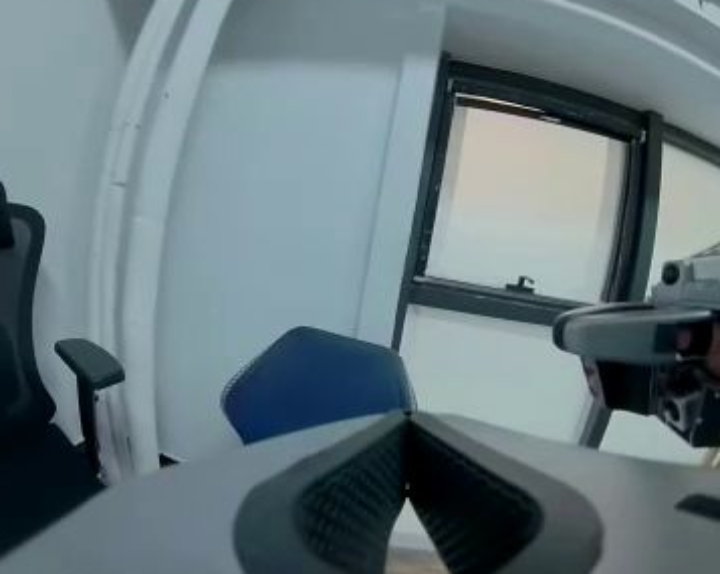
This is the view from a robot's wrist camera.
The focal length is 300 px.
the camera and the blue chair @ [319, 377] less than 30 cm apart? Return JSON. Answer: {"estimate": false}
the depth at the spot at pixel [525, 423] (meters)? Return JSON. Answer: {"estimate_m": 1.124}
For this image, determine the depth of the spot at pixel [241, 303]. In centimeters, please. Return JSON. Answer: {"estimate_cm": 91.8}
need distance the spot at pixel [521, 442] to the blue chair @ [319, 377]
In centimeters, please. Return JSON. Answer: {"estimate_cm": 63.5}
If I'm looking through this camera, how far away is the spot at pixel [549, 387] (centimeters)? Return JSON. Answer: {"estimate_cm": 108.3}
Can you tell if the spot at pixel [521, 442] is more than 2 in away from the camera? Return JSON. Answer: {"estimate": true}
